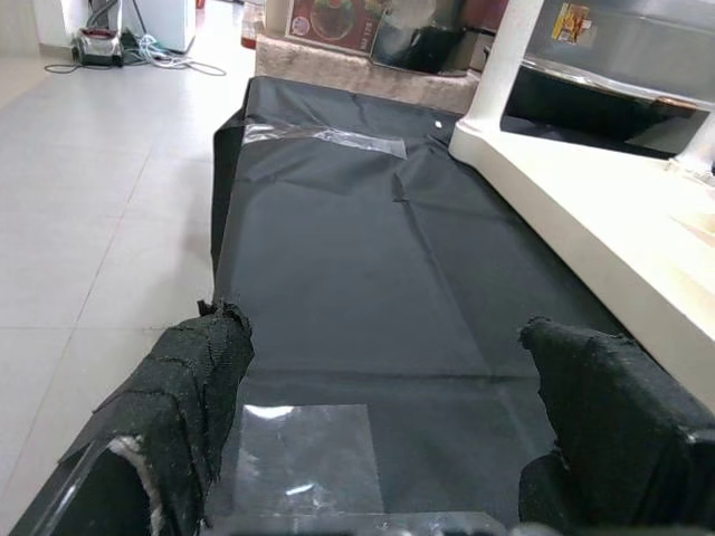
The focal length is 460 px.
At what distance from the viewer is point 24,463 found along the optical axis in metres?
0.813

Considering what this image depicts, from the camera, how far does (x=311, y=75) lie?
978 millimetres

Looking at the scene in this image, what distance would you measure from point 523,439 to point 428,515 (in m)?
0.067

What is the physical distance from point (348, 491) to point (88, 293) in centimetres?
120.7

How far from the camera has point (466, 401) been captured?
23.0cm

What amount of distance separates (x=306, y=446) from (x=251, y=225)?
0.593ft

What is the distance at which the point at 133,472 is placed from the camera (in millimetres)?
61

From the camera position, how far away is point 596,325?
318mm

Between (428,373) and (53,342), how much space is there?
3.517 ft

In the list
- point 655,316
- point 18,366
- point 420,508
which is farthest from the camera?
point 18,366

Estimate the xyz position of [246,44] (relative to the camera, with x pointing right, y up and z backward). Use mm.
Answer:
(-238, 462, -932)

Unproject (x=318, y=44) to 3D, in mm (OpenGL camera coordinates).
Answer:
(-92, 483, -974)

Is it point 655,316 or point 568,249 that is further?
point 568,249

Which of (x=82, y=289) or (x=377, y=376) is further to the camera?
(x=82, y=289)

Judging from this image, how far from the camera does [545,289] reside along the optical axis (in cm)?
34.2

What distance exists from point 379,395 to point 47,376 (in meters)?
0.999

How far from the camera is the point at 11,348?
3.220 ft

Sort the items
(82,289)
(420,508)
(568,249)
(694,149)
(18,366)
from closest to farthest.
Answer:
(420,508) → (568,249) → (694,149) → (18,366) → (82,289)

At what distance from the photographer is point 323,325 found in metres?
0.254

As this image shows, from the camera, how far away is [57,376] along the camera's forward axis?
95.2cm

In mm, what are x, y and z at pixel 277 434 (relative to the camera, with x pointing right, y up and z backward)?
(-36, -70, -192)

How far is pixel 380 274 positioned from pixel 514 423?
12.8cm

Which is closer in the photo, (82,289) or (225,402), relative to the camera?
(225,402)
